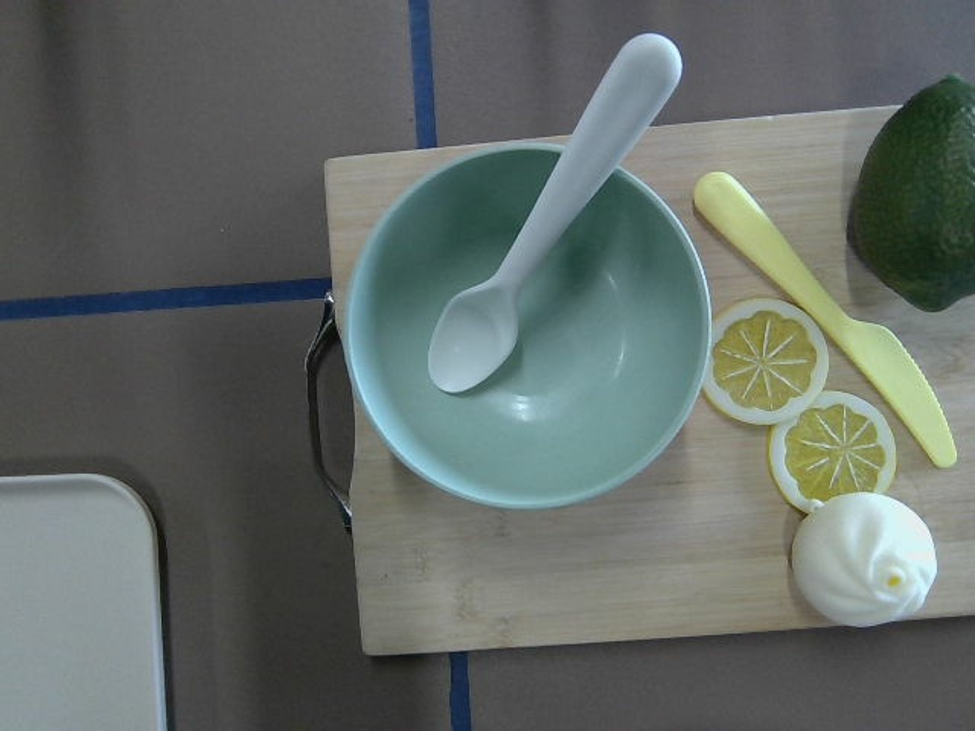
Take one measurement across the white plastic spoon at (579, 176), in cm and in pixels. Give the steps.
True size: about 16.1 cm
Opposite edges: (439, 387), (669, 42)
Size in pixels = sqrt((669 - 439)^2 + (387 - 42)^2) = 415 px
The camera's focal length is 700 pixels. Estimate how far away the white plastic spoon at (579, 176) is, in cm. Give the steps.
Depth = focal length * true size / size in pixels = 700 * 16.1 / 415 = 27.2 cm
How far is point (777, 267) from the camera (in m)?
0.327
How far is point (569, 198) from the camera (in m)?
0.258
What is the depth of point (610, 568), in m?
0.332
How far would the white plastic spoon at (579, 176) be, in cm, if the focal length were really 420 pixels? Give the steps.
Depth = focal length * true size / size in pixels = 420 * 16.1 / 415 = 16.3 cm
